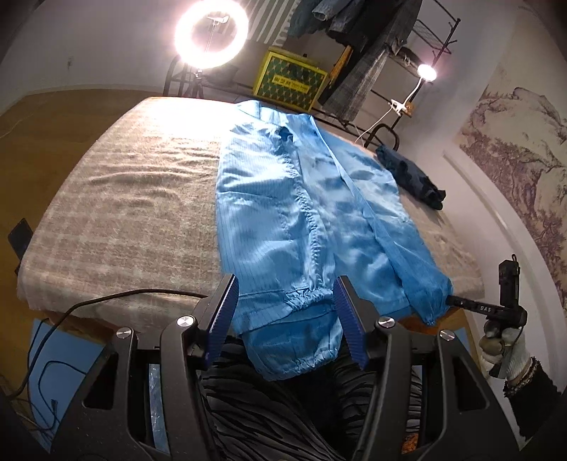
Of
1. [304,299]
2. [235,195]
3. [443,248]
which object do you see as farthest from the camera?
[443,248]

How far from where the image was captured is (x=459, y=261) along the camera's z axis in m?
0.532

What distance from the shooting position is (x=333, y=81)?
1.005 metres

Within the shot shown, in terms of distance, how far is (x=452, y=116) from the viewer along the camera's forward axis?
3.767 ft

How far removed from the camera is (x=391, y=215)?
0.457 m

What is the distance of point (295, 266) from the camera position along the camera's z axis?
0.879ft

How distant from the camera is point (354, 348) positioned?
0.078m

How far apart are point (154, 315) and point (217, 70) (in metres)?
1.230

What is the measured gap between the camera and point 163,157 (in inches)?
13.49

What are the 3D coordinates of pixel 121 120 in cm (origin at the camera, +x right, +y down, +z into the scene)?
(-41.6, -26.4, 39.1)

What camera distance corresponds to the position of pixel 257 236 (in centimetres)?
28.0

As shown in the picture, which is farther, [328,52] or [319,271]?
[328,52]

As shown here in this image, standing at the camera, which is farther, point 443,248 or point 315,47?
point 315,47

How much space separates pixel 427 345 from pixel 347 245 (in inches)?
11.29

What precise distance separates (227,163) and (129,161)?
7.38 inches

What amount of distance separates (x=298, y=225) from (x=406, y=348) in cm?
26.5

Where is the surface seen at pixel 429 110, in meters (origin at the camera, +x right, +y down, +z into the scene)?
(1.231, -0.977, 1.379)

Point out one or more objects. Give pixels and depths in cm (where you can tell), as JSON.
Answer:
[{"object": "bed", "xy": [124, 213], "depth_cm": 24.4}, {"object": "black cable", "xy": [105, 298]}]
